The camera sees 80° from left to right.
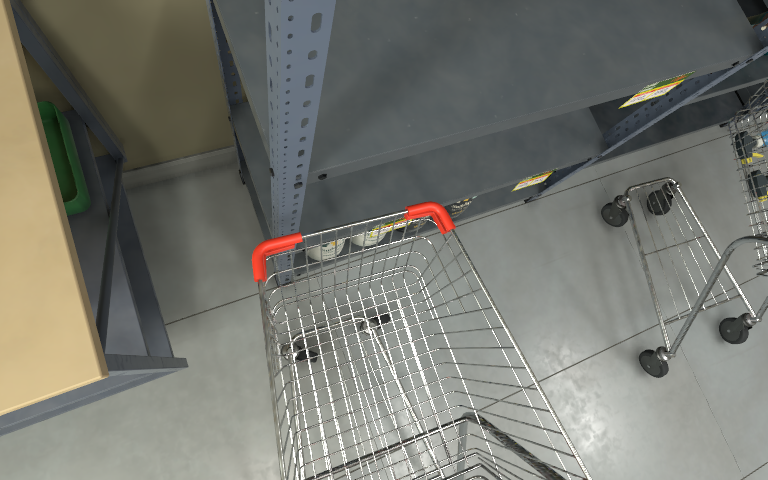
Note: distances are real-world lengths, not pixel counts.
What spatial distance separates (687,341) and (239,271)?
5.443 feet

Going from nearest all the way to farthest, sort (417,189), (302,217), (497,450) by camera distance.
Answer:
(302,217), (417,189), (497,450)

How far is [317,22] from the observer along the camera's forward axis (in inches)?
27.58

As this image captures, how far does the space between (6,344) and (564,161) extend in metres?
1.267

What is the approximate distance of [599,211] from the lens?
180.2cm

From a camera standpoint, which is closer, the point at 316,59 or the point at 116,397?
the point at 316,59

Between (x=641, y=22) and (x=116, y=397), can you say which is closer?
(x=641, y=22)

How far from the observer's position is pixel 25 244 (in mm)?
567

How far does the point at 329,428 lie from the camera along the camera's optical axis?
1.383 metres

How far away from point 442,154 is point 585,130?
462 mm

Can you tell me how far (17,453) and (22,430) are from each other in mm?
56

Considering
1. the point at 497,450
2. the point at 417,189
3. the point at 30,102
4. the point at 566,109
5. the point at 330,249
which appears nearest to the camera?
the point at 30,102

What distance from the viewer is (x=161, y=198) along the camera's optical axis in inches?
56.92

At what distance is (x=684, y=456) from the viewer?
161.6 cm

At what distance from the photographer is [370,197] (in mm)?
1138

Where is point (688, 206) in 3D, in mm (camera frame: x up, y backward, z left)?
(125, -1715, -1140)

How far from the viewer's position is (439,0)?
30.07 inches

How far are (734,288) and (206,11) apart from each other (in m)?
2.106

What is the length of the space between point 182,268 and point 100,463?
0.562m

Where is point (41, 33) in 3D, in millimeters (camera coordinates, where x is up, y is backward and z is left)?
(355, -787, 589)

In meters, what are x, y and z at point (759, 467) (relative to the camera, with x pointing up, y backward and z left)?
(-0.830, -1.672, -1.370)

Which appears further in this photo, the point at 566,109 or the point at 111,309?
the point at 111,309

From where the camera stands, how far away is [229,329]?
1.392m
